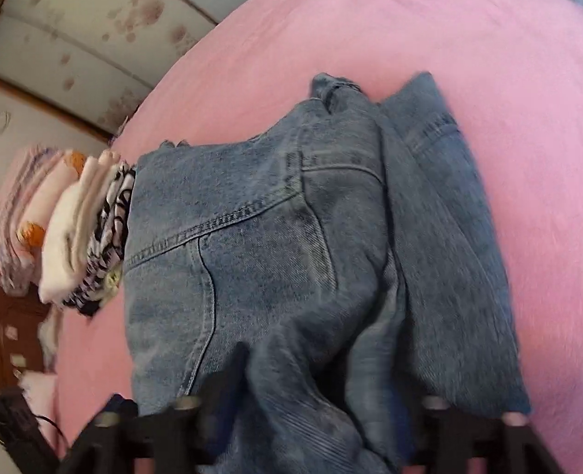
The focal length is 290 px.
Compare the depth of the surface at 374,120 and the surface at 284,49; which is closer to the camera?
the surface at 374,120
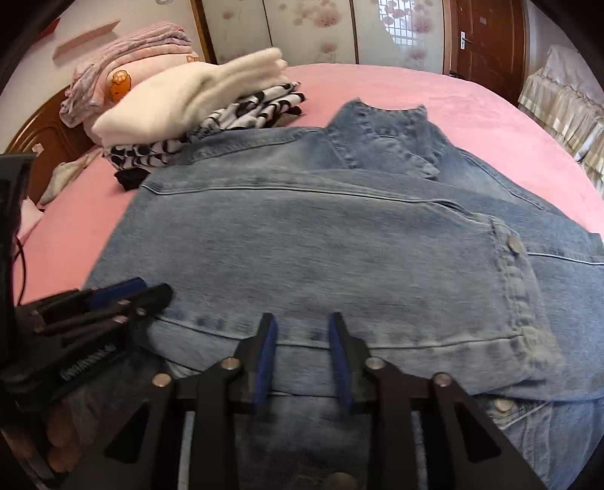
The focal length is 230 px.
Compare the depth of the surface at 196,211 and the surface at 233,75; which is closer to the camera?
the surface at 196,211
